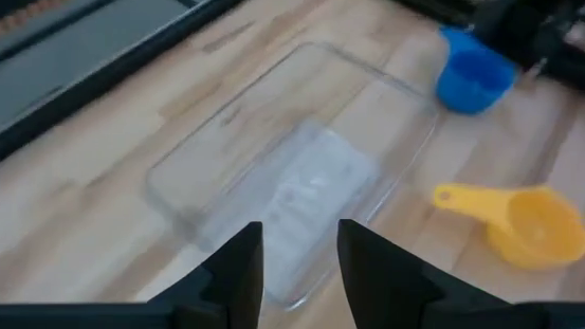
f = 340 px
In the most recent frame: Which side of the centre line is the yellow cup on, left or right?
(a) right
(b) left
(a)

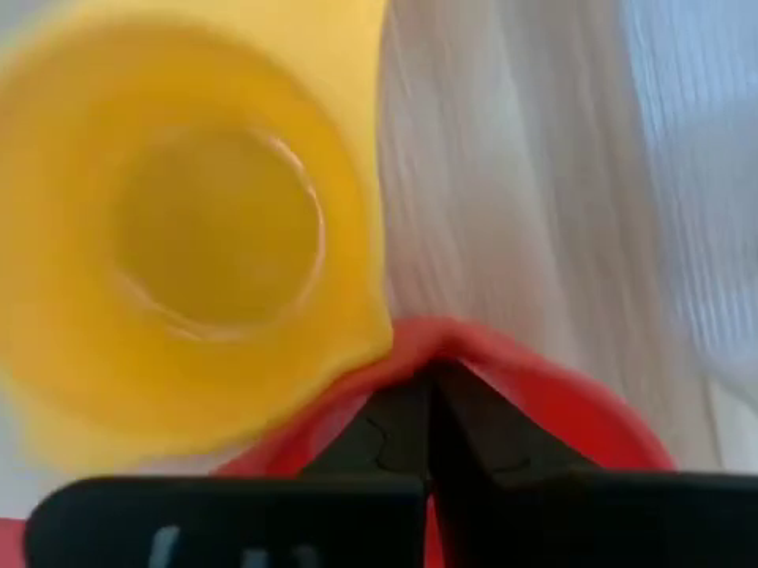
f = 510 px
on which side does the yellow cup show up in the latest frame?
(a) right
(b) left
(b)

